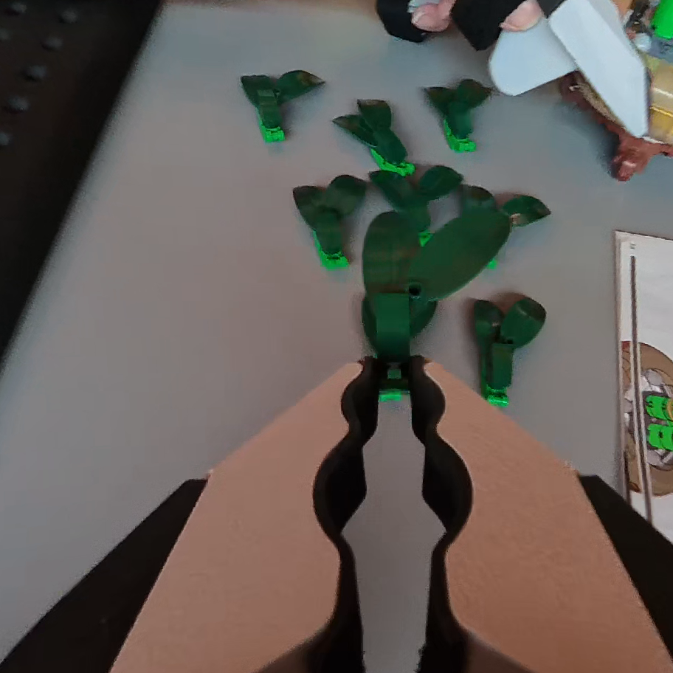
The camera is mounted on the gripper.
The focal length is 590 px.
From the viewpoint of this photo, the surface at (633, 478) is 209 millimeters away.
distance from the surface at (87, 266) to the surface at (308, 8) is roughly 207 millimeters
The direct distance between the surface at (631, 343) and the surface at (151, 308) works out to 203 millimeters.
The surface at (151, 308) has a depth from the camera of 256 millimeters.
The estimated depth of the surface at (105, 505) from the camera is 210 millimeters.
